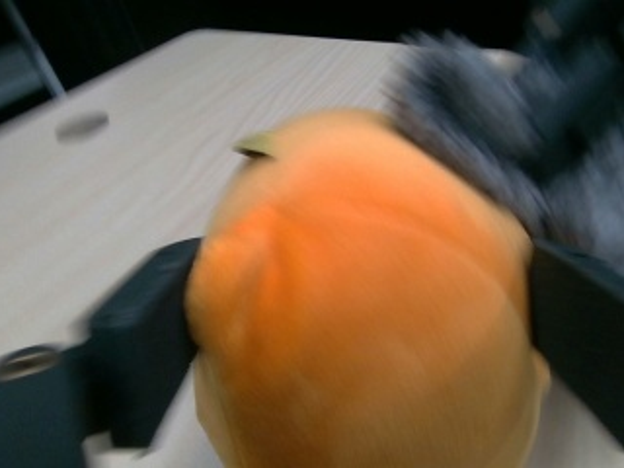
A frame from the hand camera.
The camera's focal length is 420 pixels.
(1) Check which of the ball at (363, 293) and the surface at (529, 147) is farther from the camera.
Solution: the surface at (529, 147)
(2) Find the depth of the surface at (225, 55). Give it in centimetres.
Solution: 49.3 centimetres
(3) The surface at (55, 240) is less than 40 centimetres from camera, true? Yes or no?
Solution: yes
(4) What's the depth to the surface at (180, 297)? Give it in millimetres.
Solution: 81 millimetres
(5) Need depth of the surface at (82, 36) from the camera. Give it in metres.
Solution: 1.689 metres
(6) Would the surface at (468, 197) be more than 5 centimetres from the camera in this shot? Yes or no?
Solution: yes
